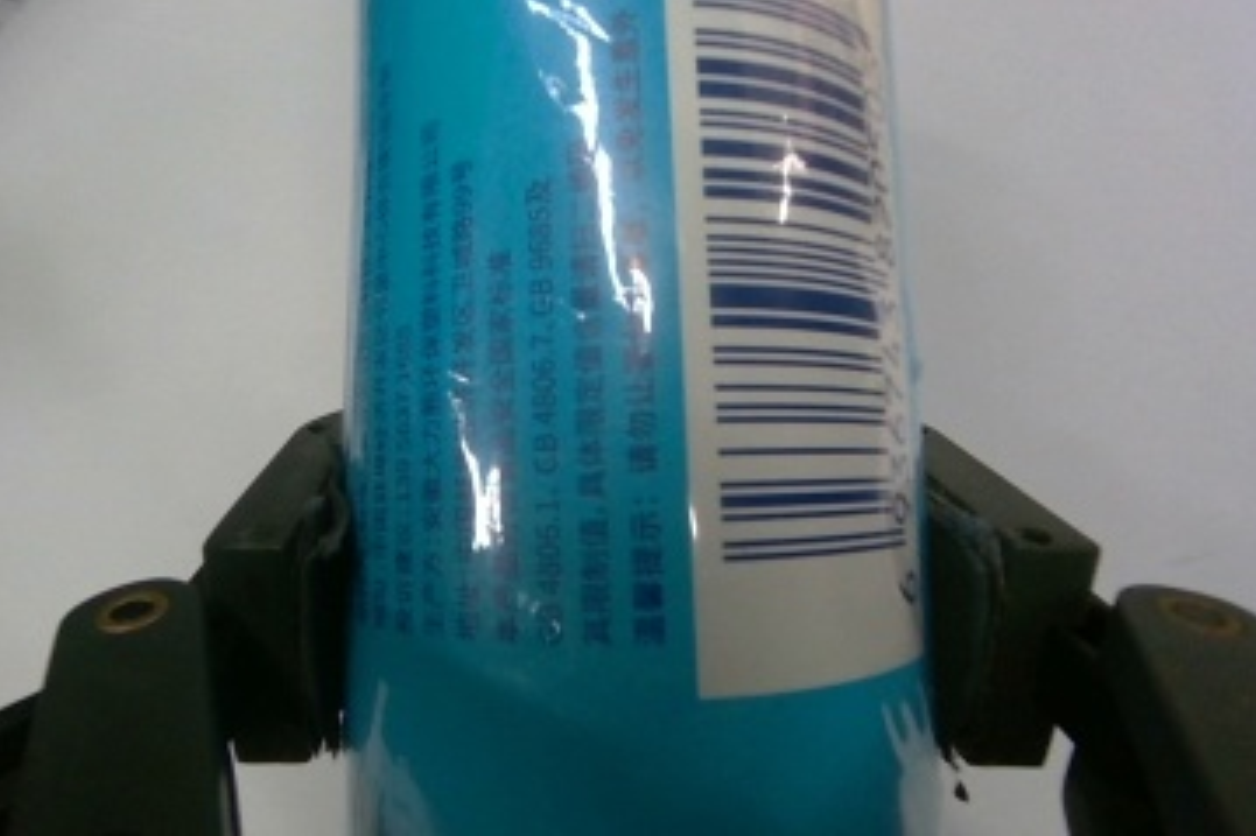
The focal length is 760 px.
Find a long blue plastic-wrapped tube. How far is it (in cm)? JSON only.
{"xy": [634, 652], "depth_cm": 5.9}
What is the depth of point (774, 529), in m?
0.062
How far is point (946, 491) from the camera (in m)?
0.077
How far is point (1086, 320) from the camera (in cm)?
17.1
